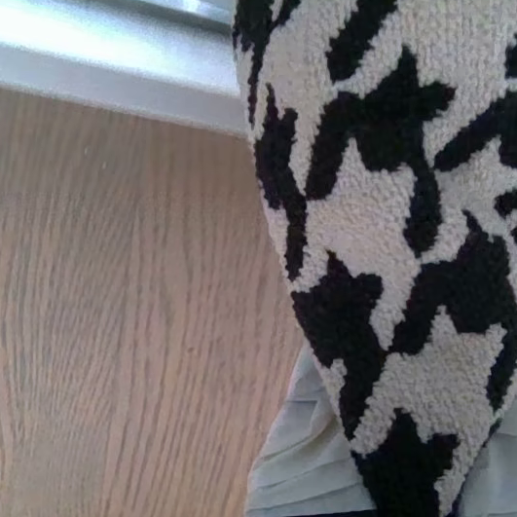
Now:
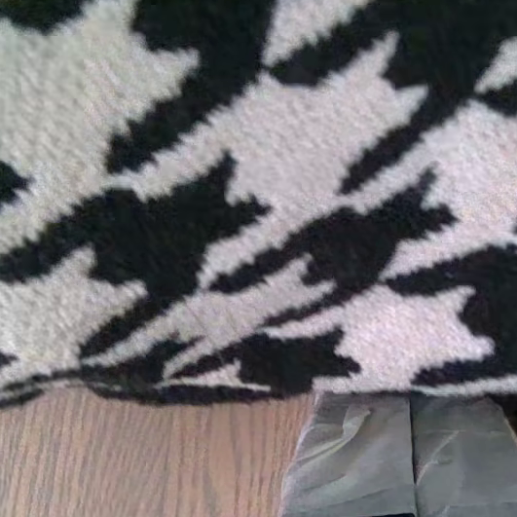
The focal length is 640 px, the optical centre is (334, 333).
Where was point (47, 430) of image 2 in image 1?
[17, 238]
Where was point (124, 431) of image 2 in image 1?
[88, 242]
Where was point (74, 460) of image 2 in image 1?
[44, 265]
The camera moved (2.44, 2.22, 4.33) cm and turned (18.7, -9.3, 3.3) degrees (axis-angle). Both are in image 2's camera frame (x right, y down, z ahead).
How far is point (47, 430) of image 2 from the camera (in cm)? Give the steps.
In image 1: (17, 238)
Lens distortion: small
With the camera's turn undone = (17, 238) rotated by (-18.7, 9.3, -3.3) degrees = (137, 463)
Shift in x = 137 − 47 = 90 px
Pixels from centre = 137 − 334 = -197 px
Depth = (focal length × move right − pixels from centre × move ahead) / shift = (640 × 2.44 − (-197) × 4.33) / 90 = (1561.6 − (-853.01)) / 90 = 2414.61 / 90 = 26.8 cm
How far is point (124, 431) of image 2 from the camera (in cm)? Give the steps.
In image 1: (88, 242)
Lens distortion: small
With the camera's turn undone = (88, 242) rotated by (-18.7, 9.3, -3.3) degrees = (201, 464)
Shift in x = 201 − 124 = 77 px
Pixels from centre = 201 − 334 = -133 px
Depth = (focal length × move right − pixels from centre × move ahead) / shift = (640 × 2.44 − (-133) × 4.33) / 77 = (1561.6 − (-575.89)) / 77 = 2137.49 / 77 = 27.8 cm
